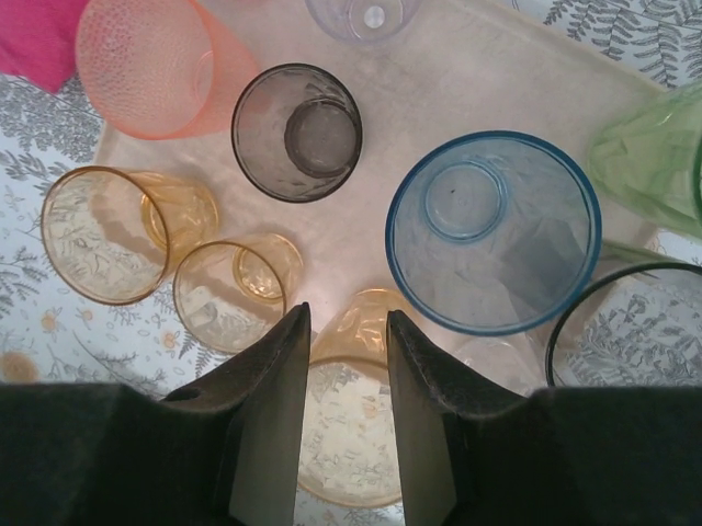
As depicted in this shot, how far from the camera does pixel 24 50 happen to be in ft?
0.965

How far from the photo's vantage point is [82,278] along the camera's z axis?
0.266 metres

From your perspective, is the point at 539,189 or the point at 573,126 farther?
the point at 573,126

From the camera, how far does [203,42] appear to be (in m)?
0.213

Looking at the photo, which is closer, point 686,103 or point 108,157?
point 686,103

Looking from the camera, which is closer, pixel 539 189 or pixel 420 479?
pixel 420 479

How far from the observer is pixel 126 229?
0.961 ft

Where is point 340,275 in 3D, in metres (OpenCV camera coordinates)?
(-0.010, 0.011, 0.331)

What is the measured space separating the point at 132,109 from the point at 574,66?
10.44 inches

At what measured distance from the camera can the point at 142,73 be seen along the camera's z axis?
0.221 meters

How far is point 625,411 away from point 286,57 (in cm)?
31.3

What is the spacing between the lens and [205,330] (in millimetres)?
282

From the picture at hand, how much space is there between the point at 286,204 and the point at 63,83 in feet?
0.612

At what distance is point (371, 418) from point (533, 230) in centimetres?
11.7

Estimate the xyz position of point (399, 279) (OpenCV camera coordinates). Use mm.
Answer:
(19, 8, 181)

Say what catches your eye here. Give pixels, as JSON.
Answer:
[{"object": "blue glass", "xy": [494, 231]}, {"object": "tall amber glass", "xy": [346, 449]}]

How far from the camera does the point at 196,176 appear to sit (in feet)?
1.079

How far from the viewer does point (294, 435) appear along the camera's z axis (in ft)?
0.351
